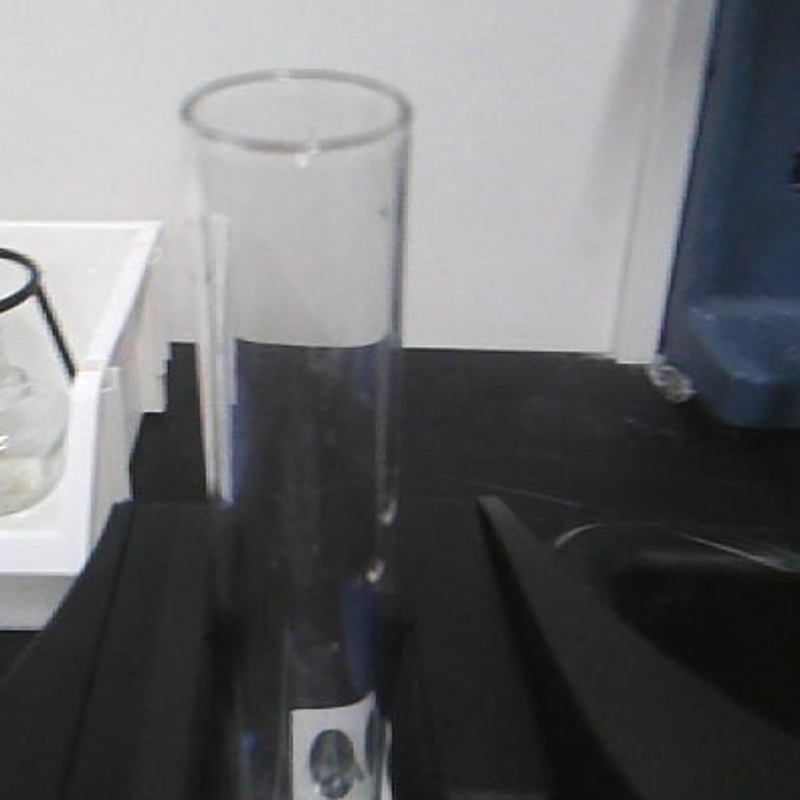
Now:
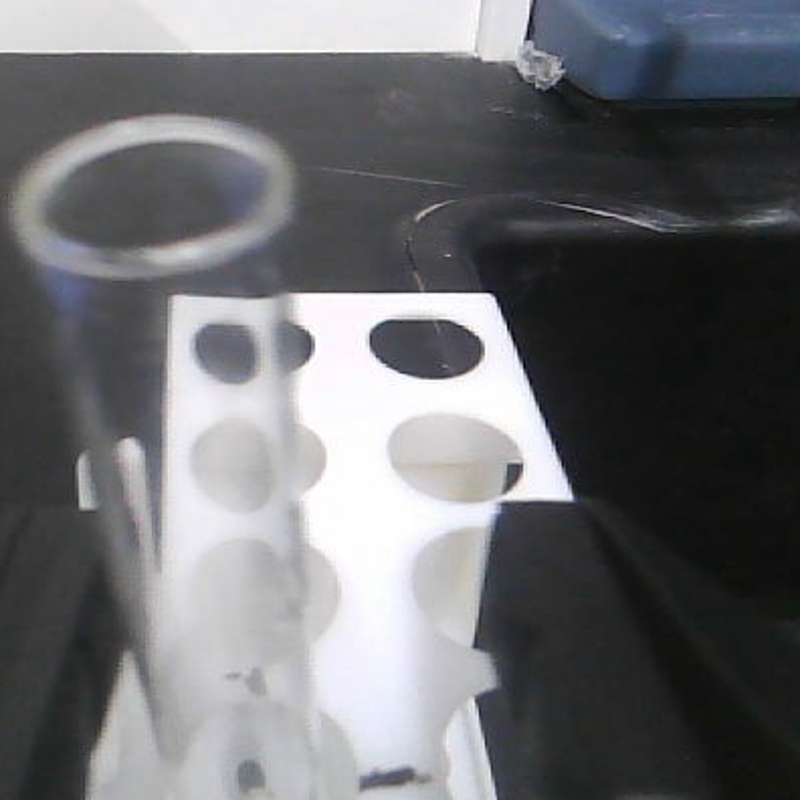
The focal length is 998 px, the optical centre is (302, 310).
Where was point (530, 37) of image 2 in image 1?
[662, 350]
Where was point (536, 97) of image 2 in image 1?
[668, 409]
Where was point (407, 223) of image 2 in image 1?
[549, 547]
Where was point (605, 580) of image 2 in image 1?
on the gripper
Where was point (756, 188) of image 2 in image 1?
out of view
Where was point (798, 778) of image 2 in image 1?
on the gripper
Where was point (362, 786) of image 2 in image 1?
out of view
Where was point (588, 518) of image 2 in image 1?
on the gripper
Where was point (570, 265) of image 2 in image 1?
[699, 596]
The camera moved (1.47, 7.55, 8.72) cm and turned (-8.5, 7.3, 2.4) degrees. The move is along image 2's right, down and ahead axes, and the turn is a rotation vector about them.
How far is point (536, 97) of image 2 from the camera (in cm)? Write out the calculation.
Match in image 1: (668, 409)
Lens distortion: small
With the camera's turn undone = (668, 409) rotated by (8.5, -7.3, -2.4) degrees = (529, 247)
Shift in y = 247 - 97 = 150 px
Pixels from centre = 247 - 310 = -63 px
Depth = (focal length × move down - pixels from centre × move ahead) / shift = (998 × 7.55 - (-63) × 8.72) / 150 = (7534.9 - (-549.36)) / 150 = 8084.26 / 150 = 53.9 cm
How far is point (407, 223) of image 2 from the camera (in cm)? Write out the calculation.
Match in image 1: (549, 547)
Lens distortion: small
With the camera's turn undone = (549, 547) rotated by (8.5, -7.3, -2.4) degrees = (419, 384)
Shift in y = 384 - 223 = 161 px
Pixels from centre = 384 - 310 = 74 px
Depth = (focal length × move down - pixels from centre × move ahead) / shift = (998 × 7.55 - 74 × 8.72) / 161 = (7534.9 - 645.28) / 161 = 6889.62 / 161 = 42.8 cm
